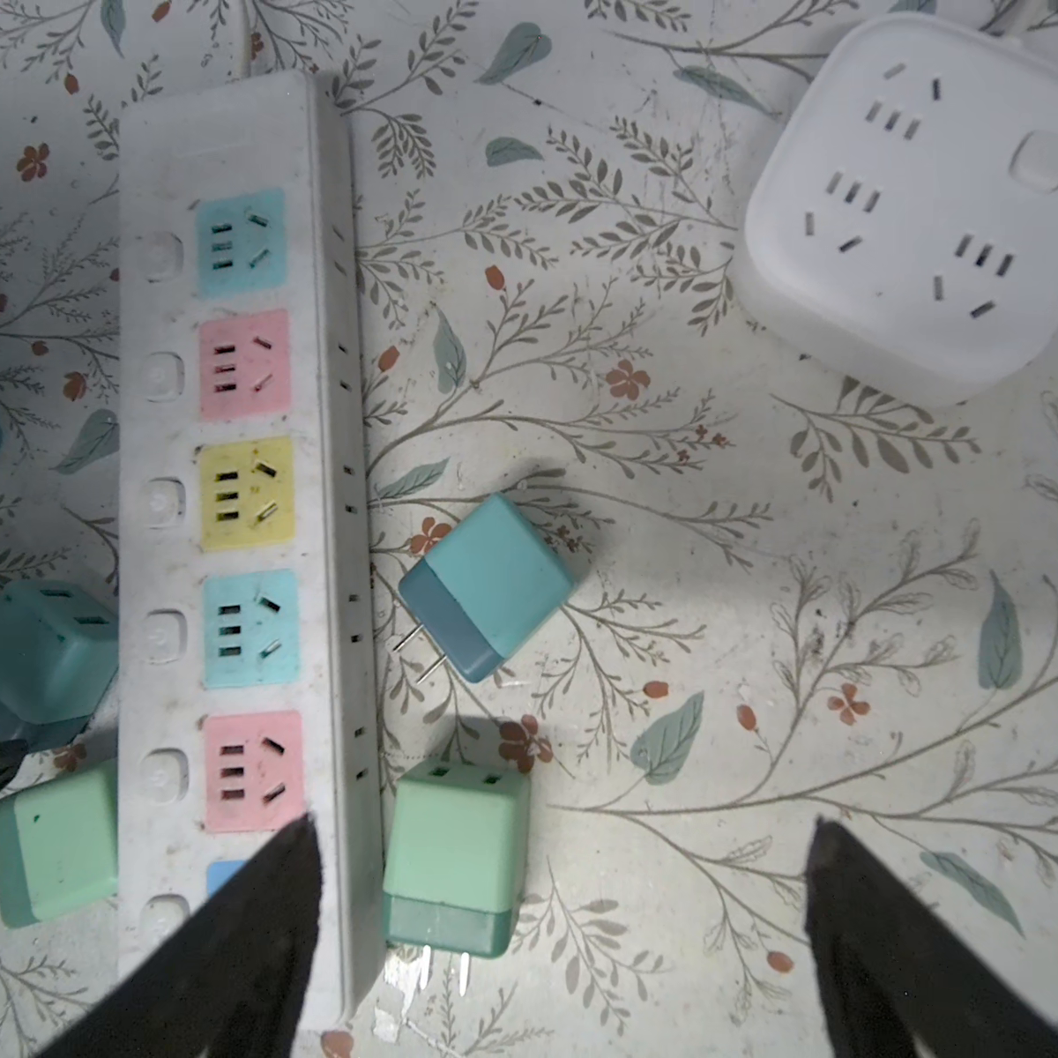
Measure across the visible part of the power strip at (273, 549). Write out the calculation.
Real size: about 8.4 cm
Opposite edges: (119, 556), (368, 545)
Size in pixels = sqrt((368 - 119)^2 + (556 - 545)^2) = 249 px
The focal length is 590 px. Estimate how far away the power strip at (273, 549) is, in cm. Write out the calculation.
Distance = focal length * real size / size in pixels = 590 * 8.4 / 249 = 19.9 cm
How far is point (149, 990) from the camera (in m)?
0.063
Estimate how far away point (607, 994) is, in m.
0.196
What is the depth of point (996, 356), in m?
0.173
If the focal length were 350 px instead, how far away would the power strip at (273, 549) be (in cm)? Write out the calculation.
Distance = focal length * real size / size in pixels = 350 * 8.4 / 249 = 11.8 cm
